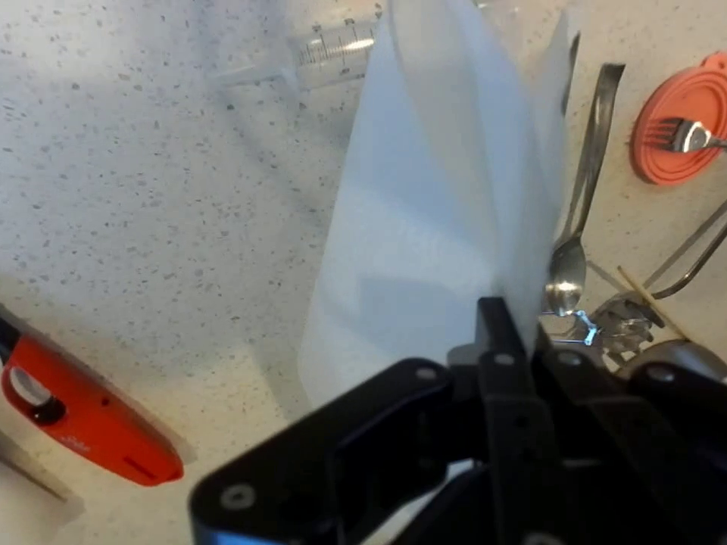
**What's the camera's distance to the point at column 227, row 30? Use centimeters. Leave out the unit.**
29.7

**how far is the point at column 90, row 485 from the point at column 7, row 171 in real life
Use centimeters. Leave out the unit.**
24.6

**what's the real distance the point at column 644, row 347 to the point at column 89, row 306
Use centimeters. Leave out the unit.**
48.2

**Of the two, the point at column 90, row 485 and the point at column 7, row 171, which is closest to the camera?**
point at column 7, row 171

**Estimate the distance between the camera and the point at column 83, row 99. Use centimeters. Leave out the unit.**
29.5

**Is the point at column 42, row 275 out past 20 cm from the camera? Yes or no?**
yes

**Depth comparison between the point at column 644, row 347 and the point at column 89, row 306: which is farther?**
point at column 644, row 347

